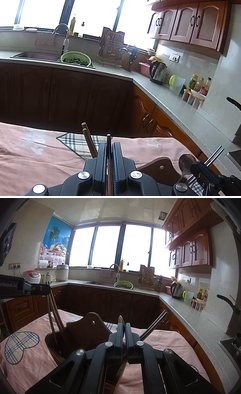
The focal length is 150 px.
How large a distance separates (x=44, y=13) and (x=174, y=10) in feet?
5.03

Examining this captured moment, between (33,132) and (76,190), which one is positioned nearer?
(76,190)

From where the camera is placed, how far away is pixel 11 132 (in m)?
0.32

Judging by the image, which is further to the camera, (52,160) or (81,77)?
(81,77)

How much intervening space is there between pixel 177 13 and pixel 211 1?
1.624 ft

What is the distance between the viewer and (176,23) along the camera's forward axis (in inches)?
55.00

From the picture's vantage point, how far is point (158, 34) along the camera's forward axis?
167.2 centimetres

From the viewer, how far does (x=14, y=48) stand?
53.98 inches

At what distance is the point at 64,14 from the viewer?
1.47 m

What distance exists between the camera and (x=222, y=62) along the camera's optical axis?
3.063ft

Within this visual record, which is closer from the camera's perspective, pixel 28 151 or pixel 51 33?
pixel 28 151

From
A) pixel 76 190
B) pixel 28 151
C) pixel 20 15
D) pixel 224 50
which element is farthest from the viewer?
pixel 20 15

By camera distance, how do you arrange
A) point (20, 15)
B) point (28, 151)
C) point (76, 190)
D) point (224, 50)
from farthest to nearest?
point (20, 15), point (224, 50), point (28, 151), point (76, 190)

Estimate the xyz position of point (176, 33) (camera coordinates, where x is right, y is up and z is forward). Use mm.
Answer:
(605, 683, 1405)

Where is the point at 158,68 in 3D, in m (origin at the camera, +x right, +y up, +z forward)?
(0.394, 0.308, 1.496)

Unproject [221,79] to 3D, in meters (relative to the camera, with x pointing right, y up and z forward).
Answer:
(0.766, 0.145, 0.927)

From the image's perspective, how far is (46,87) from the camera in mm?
1098

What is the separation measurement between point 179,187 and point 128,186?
0.03 m

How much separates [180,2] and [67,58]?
137.7cm

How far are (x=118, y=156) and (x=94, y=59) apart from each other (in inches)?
63.77

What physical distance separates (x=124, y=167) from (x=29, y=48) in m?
1.81

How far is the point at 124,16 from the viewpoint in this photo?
1.61 metres

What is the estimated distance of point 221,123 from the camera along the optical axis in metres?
0.85
